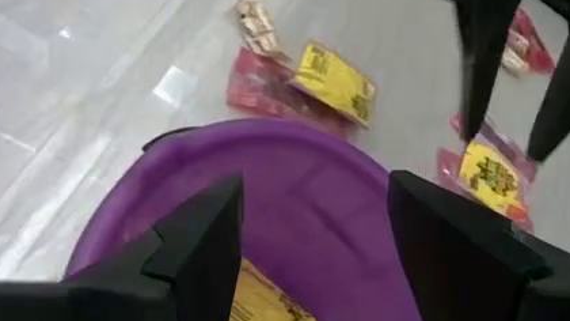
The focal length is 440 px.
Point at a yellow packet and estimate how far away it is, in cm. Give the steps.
Location: (326, 78)
Edge pixels: (301, 60), (373, 104)
Size in pixels = sqrt((373 - 301)^2 + (104 - 60)^2) = 84 px
Actual size ≈ 8.1 cm
Distance = focal length * actual size / size in pixels = 440 * 8.1 / 84 = 42.4 cm
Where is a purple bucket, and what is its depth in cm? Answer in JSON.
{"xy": [318, 240], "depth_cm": 24.3}
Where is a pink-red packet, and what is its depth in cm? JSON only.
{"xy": [261, 94], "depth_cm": 36.6}
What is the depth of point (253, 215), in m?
0.240
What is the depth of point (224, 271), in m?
0.085
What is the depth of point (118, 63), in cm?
32.4
